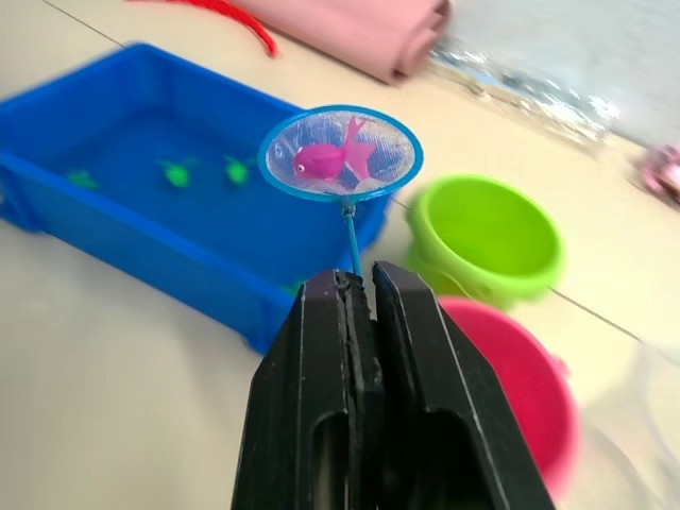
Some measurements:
What is the depth value of the spot at pixel (529,115) in millimetres? Just the number.

630

depth of the spot at pixel (175,308)
[millimetres] Just the number.

305

What's the distance between the spot at pixel (151,308) and the spot at pixel (143,233) in millimetres? Just the number.

75

